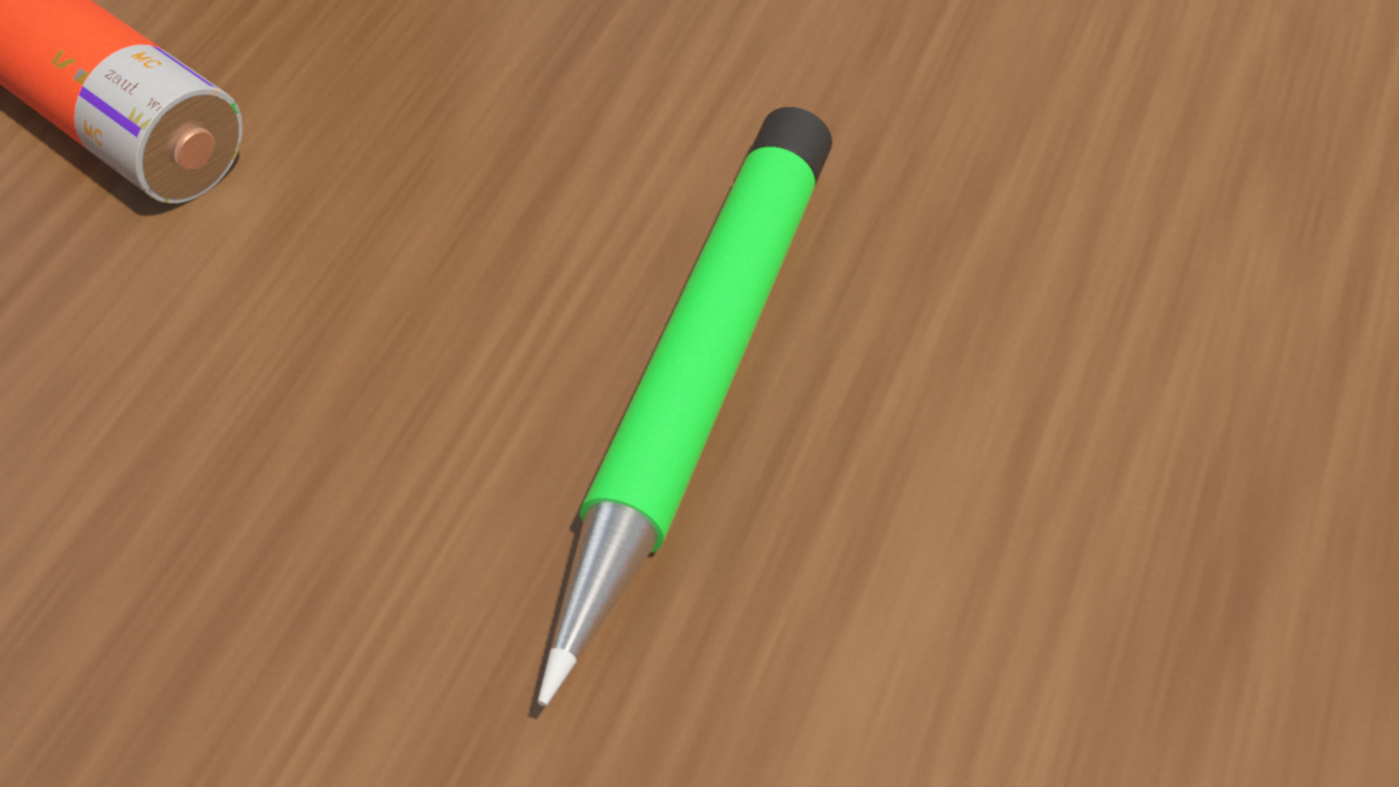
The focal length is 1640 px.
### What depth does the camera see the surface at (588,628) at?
approx. 9 in

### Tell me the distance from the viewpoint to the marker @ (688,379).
approx. 9 in

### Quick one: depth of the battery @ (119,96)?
approx. 10 in

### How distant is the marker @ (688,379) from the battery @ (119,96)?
approx. 4 in

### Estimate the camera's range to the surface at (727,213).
approx. 10 in

